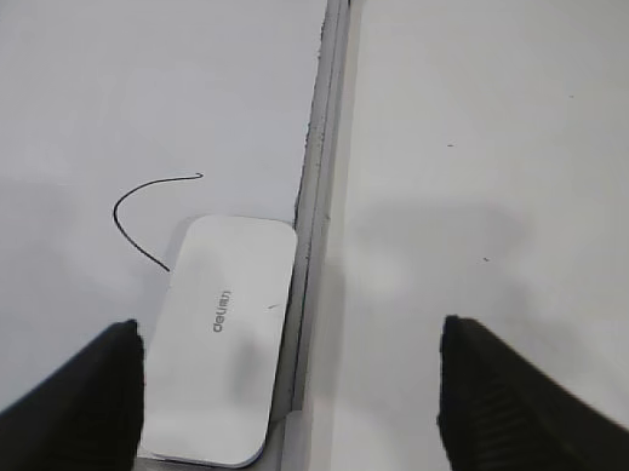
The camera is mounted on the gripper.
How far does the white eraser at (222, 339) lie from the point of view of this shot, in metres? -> About 0.289 metres.
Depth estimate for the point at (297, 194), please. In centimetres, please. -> About 37.6 centimetres.
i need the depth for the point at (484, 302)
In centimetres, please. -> About 34.5 centimetres.
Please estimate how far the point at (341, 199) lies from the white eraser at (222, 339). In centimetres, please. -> About 13.4 centimetres.
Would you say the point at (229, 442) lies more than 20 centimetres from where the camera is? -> Yes.
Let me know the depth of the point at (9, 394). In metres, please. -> About 0.305 metres.
